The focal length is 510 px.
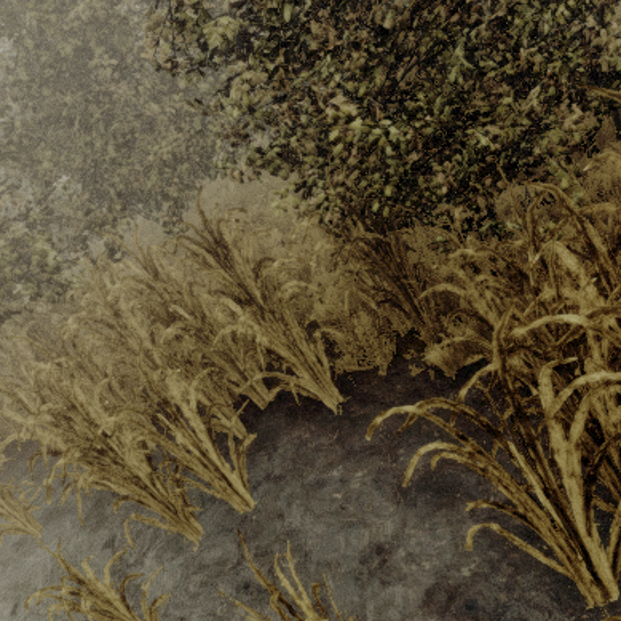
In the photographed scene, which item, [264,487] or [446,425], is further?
[264,487]

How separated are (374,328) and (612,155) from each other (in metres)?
2.26

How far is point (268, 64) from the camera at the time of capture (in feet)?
9.71

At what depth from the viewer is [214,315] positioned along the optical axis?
4.48m

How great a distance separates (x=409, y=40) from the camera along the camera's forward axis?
3.30 metres

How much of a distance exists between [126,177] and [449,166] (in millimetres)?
6647

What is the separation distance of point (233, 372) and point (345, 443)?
4.08 ft

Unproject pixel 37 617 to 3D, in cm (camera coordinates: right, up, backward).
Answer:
(-247, -274, -454)

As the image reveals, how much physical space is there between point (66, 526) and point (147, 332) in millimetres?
2192

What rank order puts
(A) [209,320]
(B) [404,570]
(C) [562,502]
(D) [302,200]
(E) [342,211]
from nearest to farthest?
(C) [562,502], (B) [404,570], (E) [342,211], (D) [302,200], (A) [209,320]

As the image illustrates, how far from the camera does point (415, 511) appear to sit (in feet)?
11.8

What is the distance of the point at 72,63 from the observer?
751 cm

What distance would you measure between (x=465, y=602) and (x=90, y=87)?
27.5ft

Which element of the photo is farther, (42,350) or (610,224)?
(42,350)

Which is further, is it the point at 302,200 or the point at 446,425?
the point at 302,200

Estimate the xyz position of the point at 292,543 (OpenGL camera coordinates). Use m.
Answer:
(-0.16, -1.66, -3.85)

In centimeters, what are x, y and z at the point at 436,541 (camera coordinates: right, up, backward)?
(73, -139, -339)

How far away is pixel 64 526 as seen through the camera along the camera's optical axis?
534 cm

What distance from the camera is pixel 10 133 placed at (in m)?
7.22

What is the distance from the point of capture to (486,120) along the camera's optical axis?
3585mm

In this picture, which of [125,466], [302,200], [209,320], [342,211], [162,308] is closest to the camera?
[125,466]

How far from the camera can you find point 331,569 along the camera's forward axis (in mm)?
3571

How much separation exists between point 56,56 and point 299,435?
6611 millimetres
